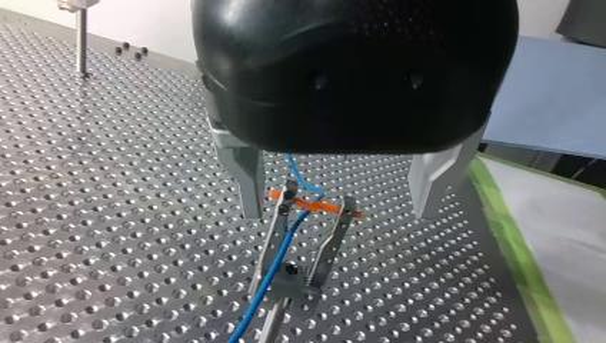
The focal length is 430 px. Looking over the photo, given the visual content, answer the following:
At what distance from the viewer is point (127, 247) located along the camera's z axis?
34.6cm

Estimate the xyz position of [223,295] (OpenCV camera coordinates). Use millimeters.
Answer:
(-65, 86, 338)

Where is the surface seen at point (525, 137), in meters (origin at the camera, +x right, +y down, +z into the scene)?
(0.391, -0.085, 0.784)

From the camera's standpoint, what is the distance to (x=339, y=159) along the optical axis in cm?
58.0

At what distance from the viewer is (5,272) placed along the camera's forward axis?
0.972ft

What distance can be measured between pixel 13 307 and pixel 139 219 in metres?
0.12

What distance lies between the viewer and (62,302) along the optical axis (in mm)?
292

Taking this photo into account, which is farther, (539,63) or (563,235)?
(539,63)

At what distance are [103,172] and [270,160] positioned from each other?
185 millimetres

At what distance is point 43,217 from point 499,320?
1.318 feet

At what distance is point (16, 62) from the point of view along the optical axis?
0.55 meters

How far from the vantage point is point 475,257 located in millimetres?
475

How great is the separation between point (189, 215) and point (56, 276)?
4.77 inches

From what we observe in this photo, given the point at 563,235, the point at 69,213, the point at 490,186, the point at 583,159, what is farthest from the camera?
the point at 583,159

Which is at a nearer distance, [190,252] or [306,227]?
[190,252]

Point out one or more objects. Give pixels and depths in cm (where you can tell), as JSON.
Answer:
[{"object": "clip", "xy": [293, 282], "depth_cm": 19.3}, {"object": "blue cable", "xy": [276, 269]}]

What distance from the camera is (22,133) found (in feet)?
1.41

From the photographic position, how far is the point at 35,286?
11.57 inches
